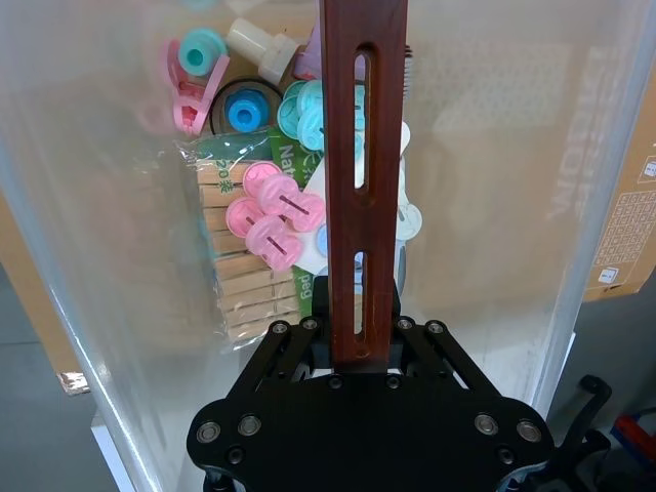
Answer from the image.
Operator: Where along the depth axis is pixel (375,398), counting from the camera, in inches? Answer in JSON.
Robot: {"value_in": 4.6}
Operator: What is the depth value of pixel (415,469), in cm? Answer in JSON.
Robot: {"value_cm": 9.8}
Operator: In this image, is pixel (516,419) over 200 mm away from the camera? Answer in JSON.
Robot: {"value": false}
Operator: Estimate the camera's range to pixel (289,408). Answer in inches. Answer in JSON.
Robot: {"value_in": 4.5}
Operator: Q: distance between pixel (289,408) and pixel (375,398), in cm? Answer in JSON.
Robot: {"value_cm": 2.5}
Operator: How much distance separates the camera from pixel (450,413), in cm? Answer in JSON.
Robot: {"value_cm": 11.3}
